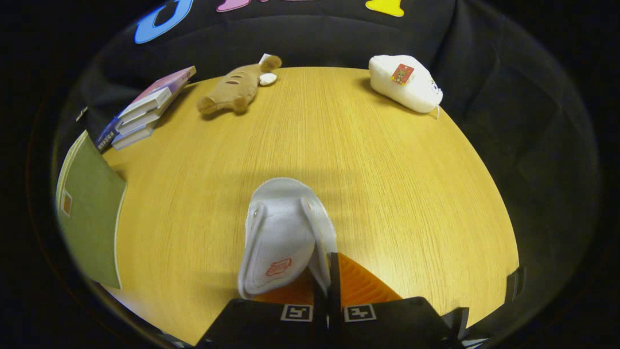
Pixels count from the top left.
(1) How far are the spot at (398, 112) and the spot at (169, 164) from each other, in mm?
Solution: Approximately 473 mm.
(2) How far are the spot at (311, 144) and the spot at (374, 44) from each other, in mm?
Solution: Approximately 575 mm.
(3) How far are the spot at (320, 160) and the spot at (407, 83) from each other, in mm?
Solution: Approximately 243 mm.
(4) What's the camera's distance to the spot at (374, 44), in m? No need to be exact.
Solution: Approximately 0.49 m.
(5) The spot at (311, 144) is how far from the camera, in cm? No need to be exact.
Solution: Approximately 29 cm.
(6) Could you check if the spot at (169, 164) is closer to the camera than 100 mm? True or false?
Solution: False.
